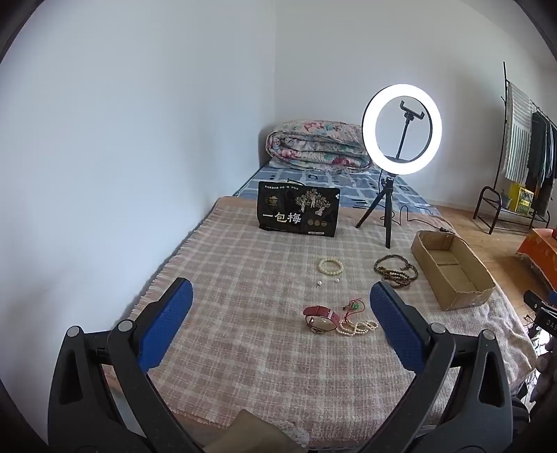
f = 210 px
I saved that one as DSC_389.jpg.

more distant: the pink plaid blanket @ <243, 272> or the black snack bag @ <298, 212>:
the black snack bag
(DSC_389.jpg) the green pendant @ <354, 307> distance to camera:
15.1 inches
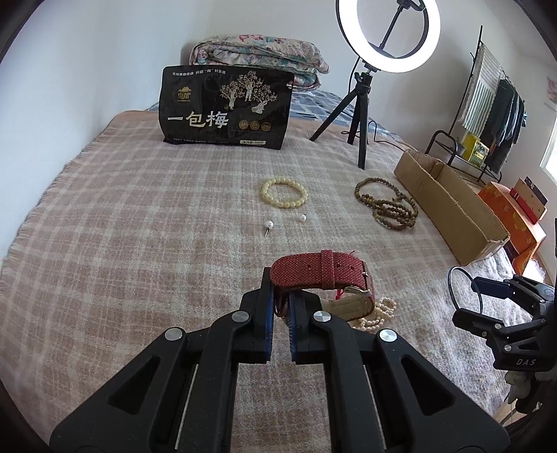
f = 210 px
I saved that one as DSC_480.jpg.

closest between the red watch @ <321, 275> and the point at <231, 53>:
the red watch @ <321, 275>
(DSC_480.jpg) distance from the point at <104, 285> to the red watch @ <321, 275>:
7.3 inches
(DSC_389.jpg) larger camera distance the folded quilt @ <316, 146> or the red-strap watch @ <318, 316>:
the folded quilt
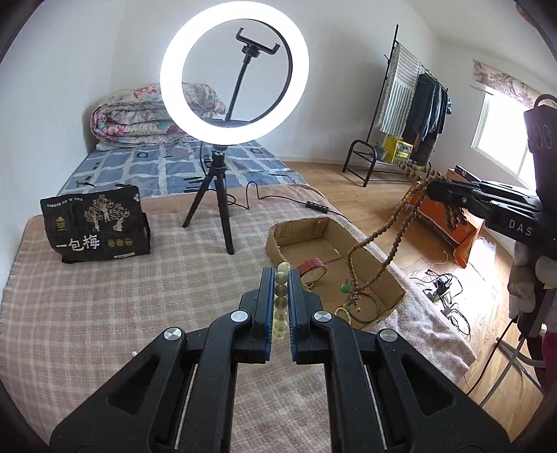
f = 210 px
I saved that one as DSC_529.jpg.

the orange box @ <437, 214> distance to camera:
52.3 inches
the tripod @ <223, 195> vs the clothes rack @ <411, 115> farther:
the clothes rack
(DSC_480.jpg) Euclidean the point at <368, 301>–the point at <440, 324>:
6.9 inches
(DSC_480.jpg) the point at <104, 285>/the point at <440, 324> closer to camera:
the point at <104, 285>
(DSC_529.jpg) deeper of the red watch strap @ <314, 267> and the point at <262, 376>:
the red watch strap @ <314, 267>
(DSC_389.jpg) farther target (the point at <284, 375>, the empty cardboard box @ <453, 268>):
the empty cardboard box @ <453, 268>
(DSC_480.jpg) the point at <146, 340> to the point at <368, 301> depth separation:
1.2 inches
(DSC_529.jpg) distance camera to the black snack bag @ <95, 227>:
11.5 inches
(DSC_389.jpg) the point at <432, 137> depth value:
18.1 inches
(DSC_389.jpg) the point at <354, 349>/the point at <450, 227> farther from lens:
the point at <450, 227>
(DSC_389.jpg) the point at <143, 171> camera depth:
15.3 inches
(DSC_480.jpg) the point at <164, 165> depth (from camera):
11.3 inches
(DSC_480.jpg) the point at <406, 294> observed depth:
7.6 inches
